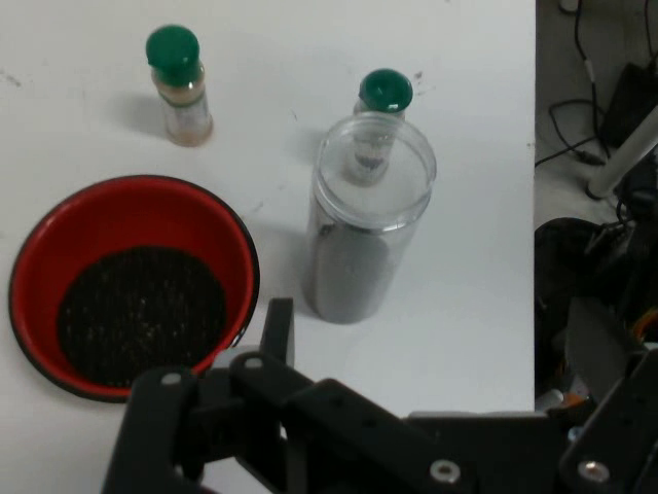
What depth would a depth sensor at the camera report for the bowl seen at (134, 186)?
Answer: 43.2 cm
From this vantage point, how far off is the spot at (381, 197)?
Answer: 31.0 cm
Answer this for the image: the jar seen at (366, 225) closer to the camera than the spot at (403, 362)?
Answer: yes
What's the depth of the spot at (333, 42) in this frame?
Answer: 57.2 cm
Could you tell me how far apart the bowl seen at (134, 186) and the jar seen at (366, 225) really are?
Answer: 19.7 cm
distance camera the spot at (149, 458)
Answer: 10.3 cm
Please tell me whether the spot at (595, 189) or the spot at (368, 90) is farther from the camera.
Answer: the spot at (595, 189)
